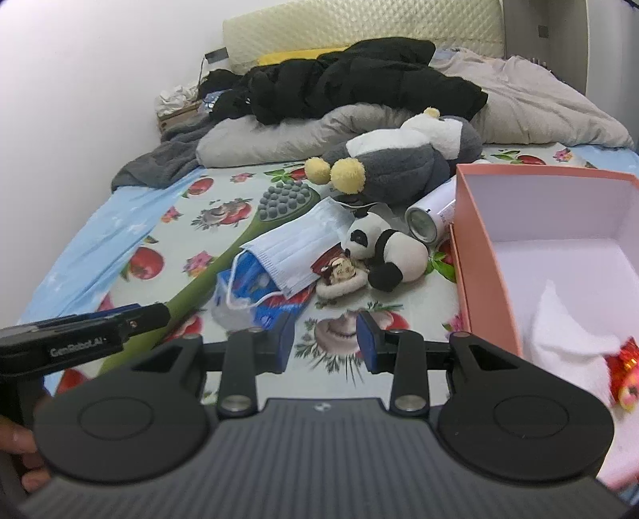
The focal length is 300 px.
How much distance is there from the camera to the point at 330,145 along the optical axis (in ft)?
2.06

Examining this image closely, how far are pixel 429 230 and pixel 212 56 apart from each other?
6.847ft

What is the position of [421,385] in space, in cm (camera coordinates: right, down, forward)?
(2.3, 3.3, 6.3)

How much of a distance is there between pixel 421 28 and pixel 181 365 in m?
2.00

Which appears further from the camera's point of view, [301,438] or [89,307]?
[89,307]

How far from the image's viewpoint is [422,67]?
540 mm

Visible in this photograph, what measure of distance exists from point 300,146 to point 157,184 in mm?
422

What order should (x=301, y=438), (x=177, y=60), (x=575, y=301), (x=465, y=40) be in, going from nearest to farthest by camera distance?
(x=301, y=438)
(x=575, y=301)
(x=465, y=40)
(x=177, y=60)

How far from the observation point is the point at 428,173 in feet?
1.36

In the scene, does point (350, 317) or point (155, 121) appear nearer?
point (350, 317)

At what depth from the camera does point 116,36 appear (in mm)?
1053

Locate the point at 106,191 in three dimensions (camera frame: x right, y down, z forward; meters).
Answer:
(-1.198, -0.305, 1.285)

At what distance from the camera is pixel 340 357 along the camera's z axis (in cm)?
29.3

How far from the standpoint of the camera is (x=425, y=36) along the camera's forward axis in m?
1.41

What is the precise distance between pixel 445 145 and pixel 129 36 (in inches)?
74.40

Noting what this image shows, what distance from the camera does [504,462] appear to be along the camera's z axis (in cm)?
3.5

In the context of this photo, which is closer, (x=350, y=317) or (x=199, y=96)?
(x=350, y=317)

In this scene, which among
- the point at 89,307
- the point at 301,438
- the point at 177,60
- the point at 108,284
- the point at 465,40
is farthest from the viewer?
the point at 177,60

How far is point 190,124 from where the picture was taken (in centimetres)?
96.5

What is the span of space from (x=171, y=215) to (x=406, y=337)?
576mm

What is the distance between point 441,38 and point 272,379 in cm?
196.7

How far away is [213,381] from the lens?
26.3 centimetres

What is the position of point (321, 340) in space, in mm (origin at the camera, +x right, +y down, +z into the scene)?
(-4, 102, 313)
